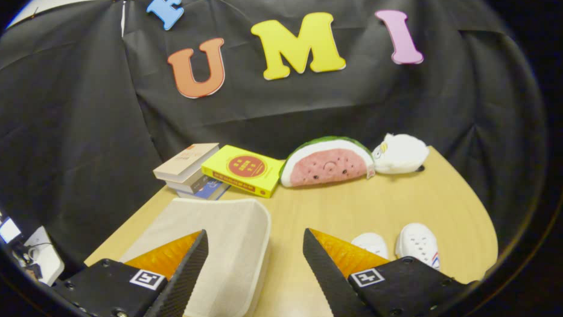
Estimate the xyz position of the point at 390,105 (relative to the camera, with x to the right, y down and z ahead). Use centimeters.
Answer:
(48.3, -24.9, 72.6)

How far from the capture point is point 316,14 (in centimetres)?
59.4

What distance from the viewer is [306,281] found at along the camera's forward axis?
0.975ft

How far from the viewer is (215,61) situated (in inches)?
30.69

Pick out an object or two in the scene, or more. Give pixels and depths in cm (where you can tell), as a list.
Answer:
- closed storage box (224, 250)
- books (231, 169): 62.0 cm
- shoes (402, 243): 29.6 cm
- black wall cloth (67, 118)
- watermelon cushion (326, 163): 56.9 cm
- wooden bench (352, 202): 49.8 cm

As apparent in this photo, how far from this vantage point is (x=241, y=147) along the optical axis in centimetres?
93.8

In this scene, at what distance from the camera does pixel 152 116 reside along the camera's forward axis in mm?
911

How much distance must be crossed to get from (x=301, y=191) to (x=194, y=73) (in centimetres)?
81.1

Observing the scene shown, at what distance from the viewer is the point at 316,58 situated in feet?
2.304

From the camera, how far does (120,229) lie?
46.0 cm

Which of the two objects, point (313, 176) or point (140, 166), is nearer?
point (313, 176)

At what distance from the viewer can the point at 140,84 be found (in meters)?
0.814

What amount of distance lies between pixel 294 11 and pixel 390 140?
719 millimetres

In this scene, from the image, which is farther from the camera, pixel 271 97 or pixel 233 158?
pixel 271 97

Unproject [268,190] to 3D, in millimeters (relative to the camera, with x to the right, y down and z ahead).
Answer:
(-36, 108, 568)

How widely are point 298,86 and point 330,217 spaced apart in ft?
1.988

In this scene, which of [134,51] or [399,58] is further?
[134,51]

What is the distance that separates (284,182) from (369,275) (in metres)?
0.545
